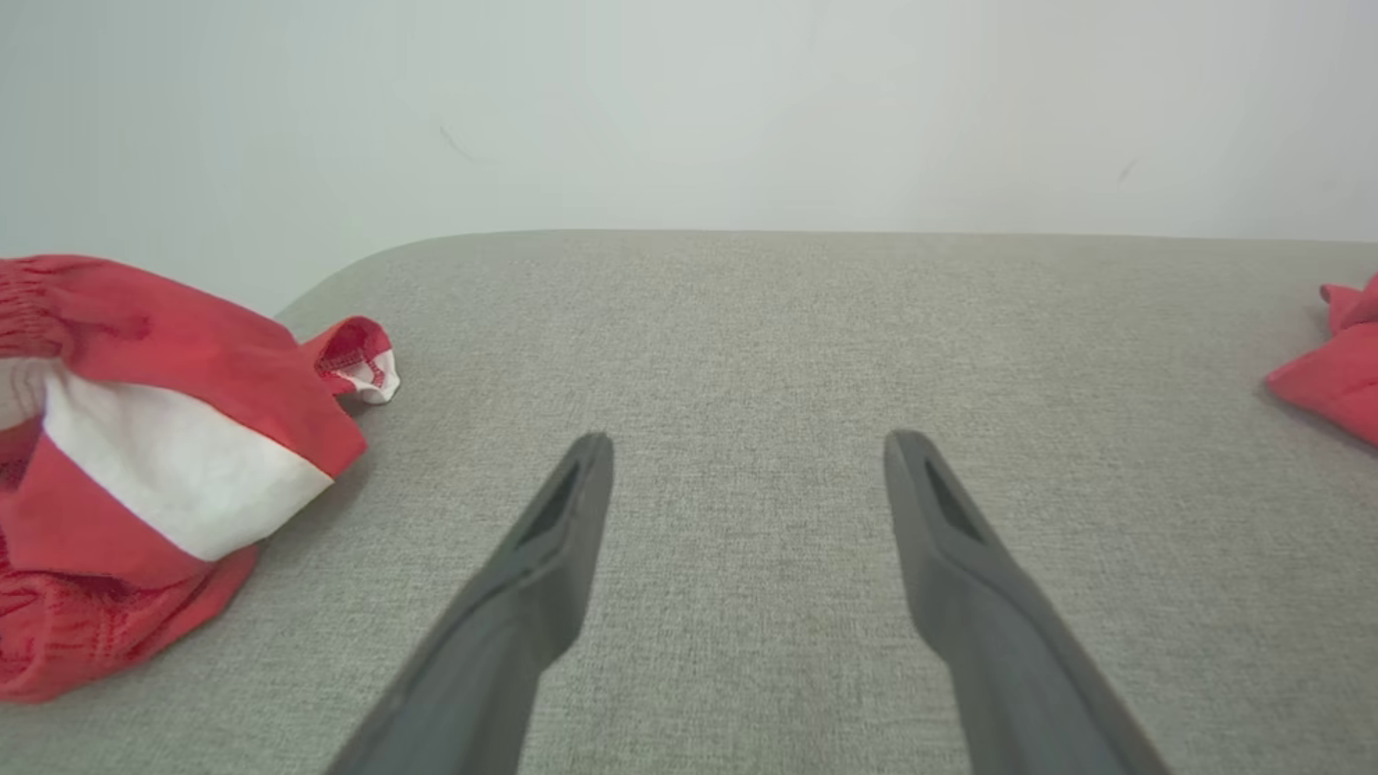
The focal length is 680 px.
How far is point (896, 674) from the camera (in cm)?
19.0
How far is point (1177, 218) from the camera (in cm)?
59.1
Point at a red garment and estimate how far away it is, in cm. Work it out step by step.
Position in the image: (102, 427)
Endpoints: (124, 265), (124, 667)
Size in the image = 667 - 265 = 402 px
Physical size ~ 11.9 cm
Distance = focal length * physical size / size in the image = 680 * 11.9 / 402 = 20.1 cm
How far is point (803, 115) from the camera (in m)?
0.564
